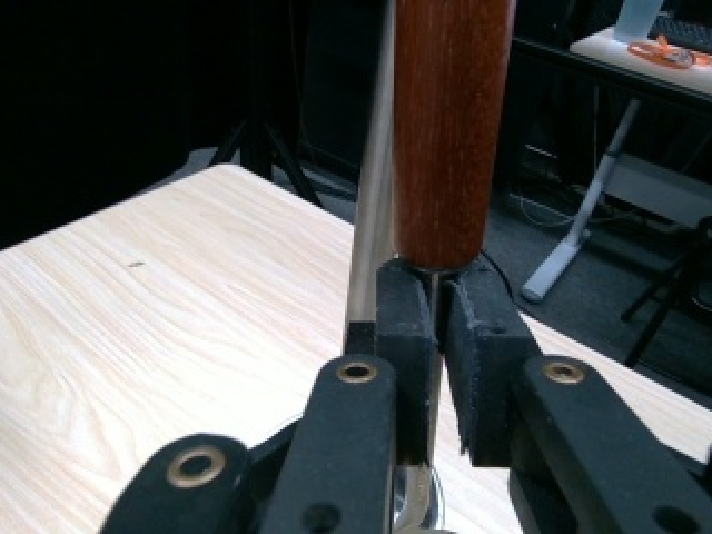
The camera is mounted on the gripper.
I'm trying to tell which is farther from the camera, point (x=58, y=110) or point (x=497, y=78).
Point (x=58, y=110).
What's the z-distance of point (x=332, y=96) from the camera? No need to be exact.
Approximately 181 cm.
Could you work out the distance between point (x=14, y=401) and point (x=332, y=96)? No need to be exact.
Approximately 161 cm.
